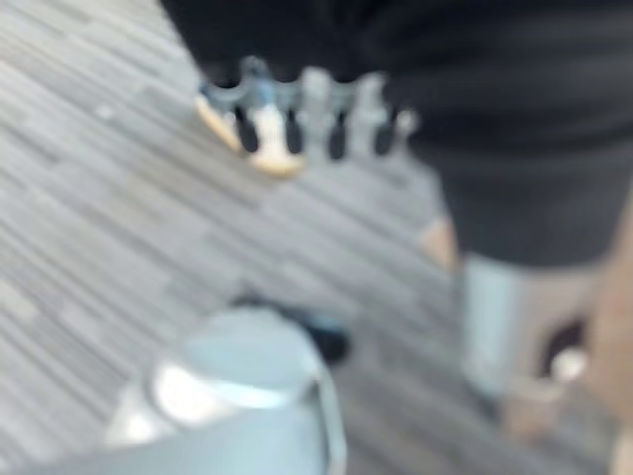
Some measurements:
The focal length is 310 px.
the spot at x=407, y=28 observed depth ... 6.6 centimetres
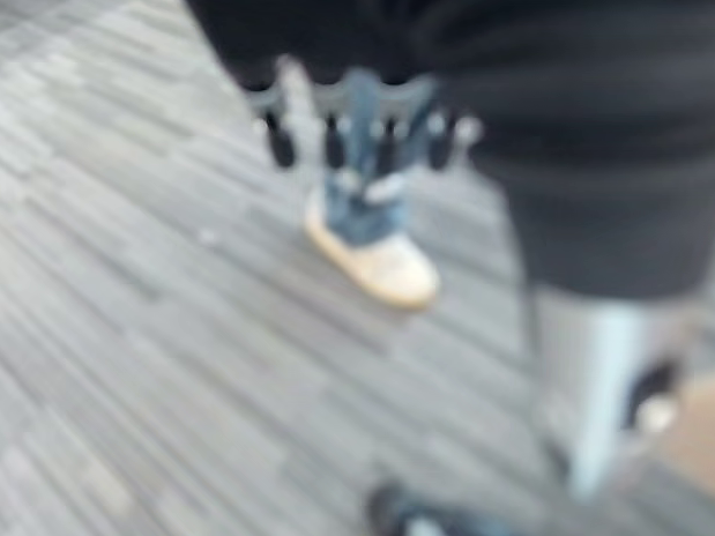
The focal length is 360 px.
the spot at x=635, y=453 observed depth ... 10.8 centimetres
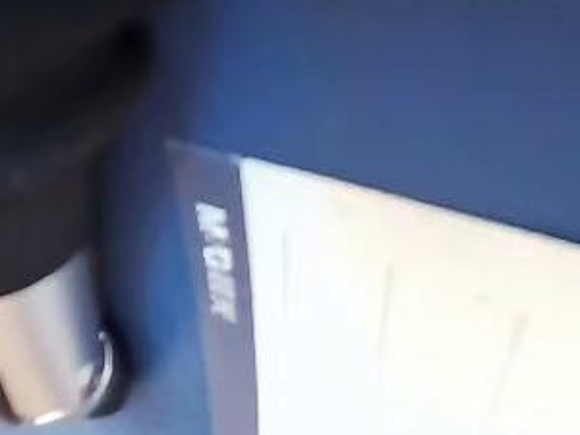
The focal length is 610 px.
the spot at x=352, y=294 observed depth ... 5.8 centimetres
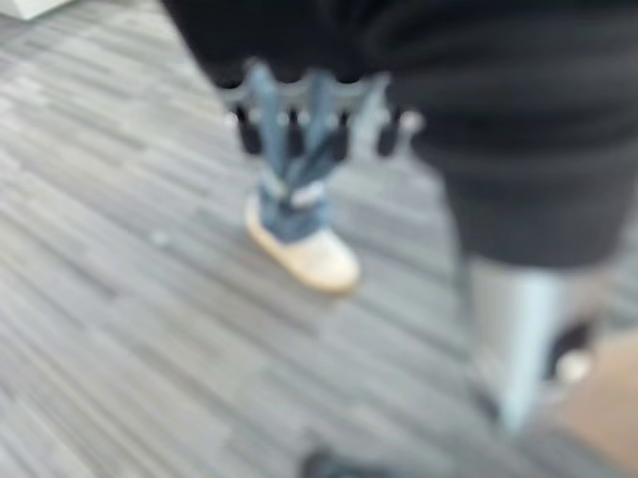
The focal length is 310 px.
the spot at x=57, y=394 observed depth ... 49.1 centimetres
